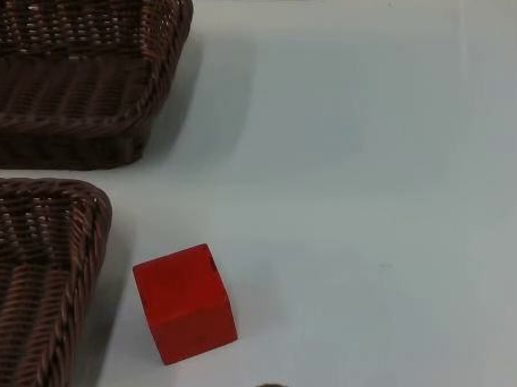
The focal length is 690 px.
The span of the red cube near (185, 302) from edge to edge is 4.8cm.
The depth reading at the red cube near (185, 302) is 41.1cm.
